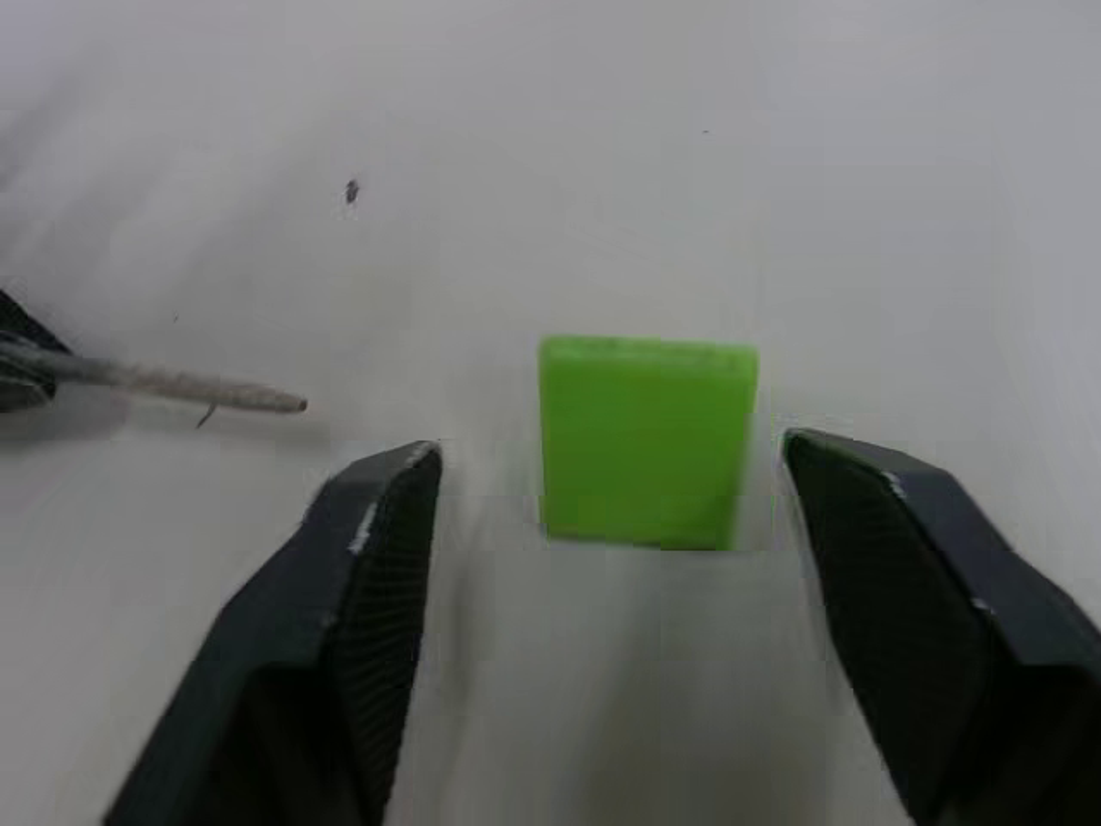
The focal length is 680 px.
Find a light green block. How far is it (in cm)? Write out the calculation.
Pixel: (644, 413)
Opposite edges: (542, 436), (746, 449)
Apparent size = sqrt((746 - 542)^2 + (449 - 436)^2) = 204 px
Real size: about 2.9 cm
Distance from the camera = focal length * real size / apparent size = 680 * 2.9 / 204 = 9.7 cm
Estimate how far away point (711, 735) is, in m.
0.088
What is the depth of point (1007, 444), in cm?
10.4
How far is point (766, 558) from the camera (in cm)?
9.9
